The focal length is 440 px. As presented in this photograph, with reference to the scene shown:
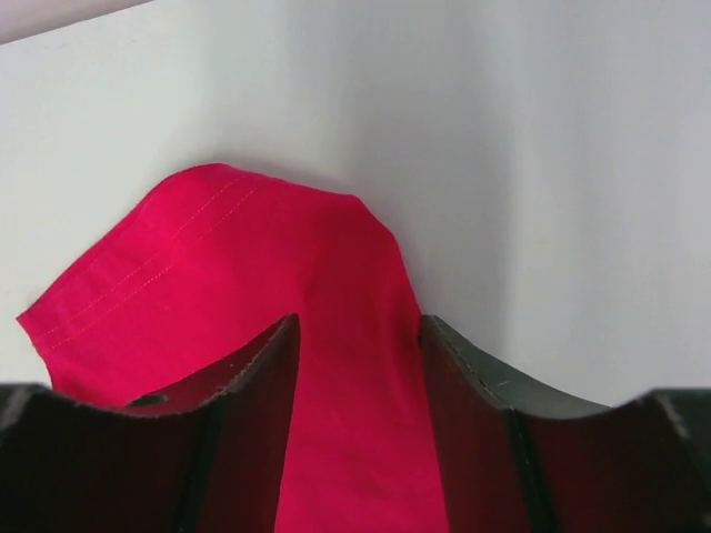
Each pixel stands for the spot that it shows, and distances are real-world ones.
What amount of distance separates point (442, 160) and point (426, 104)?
2.2 cm

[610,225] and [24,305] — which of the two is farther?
[24,305]

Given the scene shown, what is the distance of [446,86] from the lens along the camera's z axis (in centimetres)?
15.4

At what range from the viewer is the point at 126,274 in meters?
0.189

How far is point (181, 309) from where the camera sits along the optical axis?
0.604 feet

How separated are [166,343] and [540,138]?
0.579ft

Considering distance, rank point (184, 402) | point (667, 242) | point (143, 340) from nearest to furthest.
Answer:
1. point (184, 402)
2. point (667, 242)
3. point (143, 340)

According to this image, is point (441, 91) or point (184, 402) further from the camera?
point (441, 91)

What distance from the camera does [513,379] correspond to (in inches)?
3.22

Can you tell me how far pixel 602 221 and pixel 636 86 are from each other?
0.046 metres

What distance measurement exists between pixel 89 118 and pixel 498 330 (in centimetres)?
20.6

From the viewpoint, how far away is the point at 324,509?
0.580 ft

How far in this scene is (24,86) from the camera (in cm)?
20.2

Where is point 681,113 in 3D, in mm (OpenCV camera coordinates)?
(108, -51, 136)

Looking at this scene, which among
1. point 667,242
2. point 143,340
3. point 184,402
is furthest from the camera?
point 143,340

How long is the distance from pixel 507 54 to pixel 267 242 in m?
0.113

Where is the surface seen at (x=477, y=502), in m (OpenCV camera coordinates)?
(0.023, 0.044, 0.077)

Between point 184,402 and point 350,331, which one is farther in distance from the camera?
point 350,331

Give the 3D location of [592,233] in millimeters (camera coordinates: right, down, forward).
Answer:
(84, -12, 147)

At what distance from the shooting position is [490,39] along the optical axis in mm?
148

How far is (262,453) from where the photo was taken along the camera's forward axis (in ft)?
0.305

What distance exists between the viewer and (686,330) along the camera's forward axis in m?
0.142

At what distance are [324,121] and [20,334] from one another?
0.203 m
